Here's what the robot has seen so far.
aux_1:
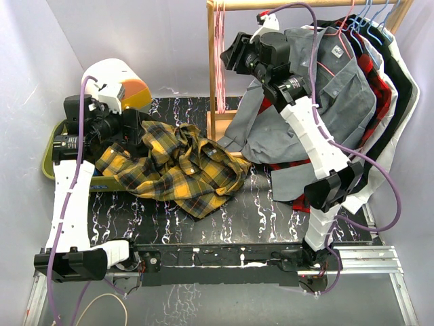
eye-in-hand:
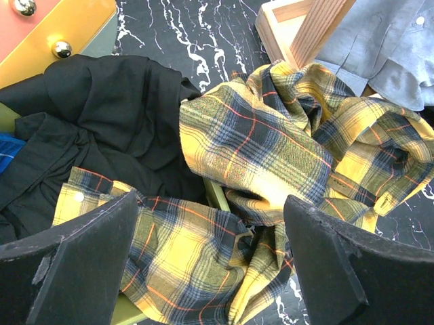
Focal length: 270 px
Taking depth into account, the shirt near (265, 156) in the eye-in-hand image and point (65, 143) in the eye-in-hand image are 27.0 centimeters apart.
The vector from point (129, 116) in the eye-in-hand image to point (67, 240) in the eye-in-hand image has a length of 28.0 centimeters.
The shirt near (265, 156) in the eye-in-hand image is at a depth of 23.0 centimeters.
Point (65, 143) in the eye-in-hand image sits 35.0 centimeters from the camera.
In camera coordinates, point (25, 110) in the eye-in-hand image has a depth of 31.0 centimeters.
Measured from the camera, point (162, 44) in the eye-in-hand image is 49.5 centimeters away.
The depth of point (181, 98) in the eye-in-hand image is 30.0 centimeters.
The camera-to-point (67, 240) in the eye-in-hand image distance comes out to 8.0 centimeters.
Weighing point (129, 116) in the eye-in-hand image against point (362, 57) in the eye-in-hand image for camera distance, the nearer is point (129, 116) in the eye-in-hand image.
